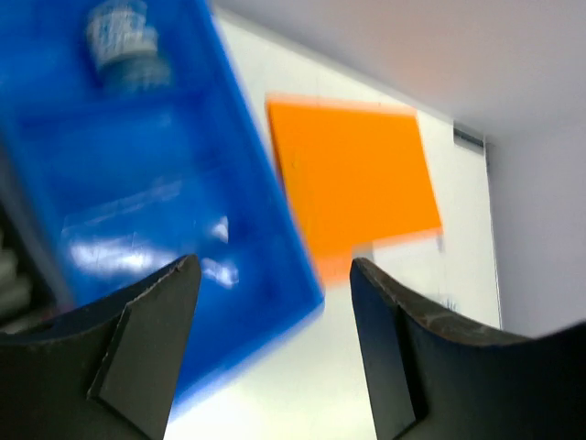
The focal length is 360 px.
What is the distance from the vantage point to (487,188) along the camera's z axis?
733 millimetres

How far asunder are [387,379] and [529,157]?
0.821m

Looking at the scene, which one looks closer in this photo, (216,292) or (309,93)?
(216,292)

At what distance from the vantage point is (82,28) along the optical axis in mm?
334

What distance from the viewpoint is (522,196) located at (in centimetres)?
74.2

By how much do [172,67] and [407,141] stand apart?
0.389 m

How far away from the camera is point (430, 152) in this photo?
634 millimetres

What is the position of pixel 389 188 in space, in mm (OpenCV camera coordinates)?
(158, -54, 549)

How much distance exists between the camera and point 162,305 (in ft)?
0.363

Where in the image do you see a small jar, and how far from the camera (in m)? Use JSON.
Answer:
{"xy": [124, 46], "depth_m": 0.327}

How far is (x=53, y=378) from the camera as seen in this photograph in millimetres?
61

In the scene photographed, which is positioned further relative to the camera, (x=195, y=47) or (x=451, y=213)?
(x=451, y=213)

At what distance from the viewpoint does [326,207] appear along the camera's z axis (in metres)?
0.472

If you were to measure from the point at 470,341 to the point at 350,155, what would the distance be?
47.0 cm

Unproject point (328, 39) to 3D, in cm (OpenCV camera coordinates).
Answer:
(6.2, -27.0, 52.6)

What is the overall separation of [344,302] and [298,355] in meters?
0.098

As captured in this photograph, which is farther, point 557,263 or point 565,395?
point 557,263

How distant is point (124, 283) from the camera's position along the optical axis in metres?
0.326
